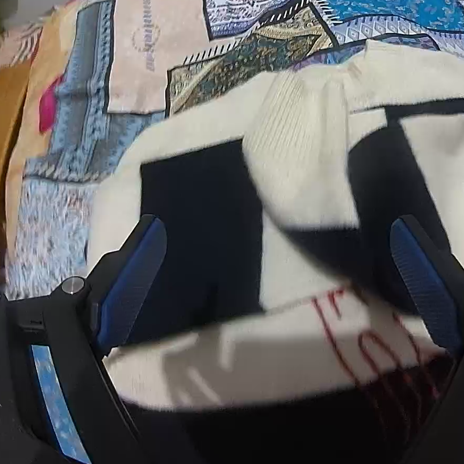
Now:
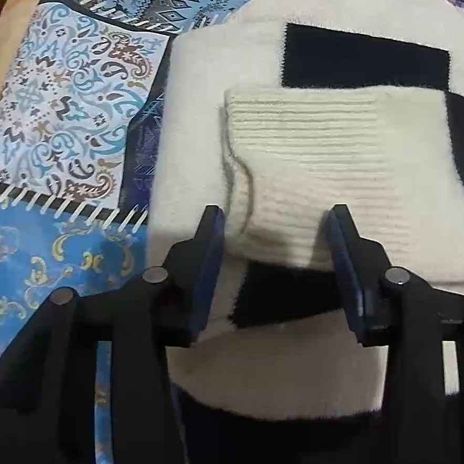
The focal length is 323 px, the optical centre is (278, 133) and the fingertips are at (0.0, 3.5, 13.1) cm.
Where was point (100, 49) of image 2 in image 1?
[62, 204]
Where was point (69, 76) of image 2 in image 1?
[49, 226]
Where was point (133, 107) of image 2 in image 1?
[86, 236]
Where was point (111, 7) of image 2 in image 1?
[66, 171]
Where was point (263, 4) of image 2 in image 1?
[130, 153]
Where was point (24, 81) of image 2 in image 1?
[25, 234]
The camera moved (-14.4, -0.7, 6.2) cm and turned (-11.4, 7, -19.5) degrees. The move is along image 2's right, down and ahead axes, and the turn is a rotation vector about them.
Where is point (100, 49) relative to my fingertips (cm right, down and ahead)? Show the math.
Same point in image 1: (62, 204)
Lens distortion: too large to triangulate
Depth by eye: about 19.0 cm
Right of the camera: about -12.1 cm
Down from the camera: about -5.7 cm
From the fingertips = (right, down, depth) - fingertips = (-12.1, -5.7, 19.0) - (0.0, 3.5, 13.1) = (-12.1, -9.2, 5.9) cm
Between the fingers? no
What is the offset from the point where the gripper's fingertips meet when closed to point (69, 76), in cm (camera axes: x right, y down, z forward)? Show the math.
Same point in image 1: (49, 226)
Lens distortion: too large to triangulate
Depth by eye: about 17.4 cm
Right of the camera: about -13.4 cm
Down from the camera: about -3.7 cm
From the fingertips = (right, down, depth) - fingertips = (-13.4, -3.7, 17.4) - (0.0, 3.5, 13.1) = (-13.4, -7.2, 4.3) cm
Between the fingers? no
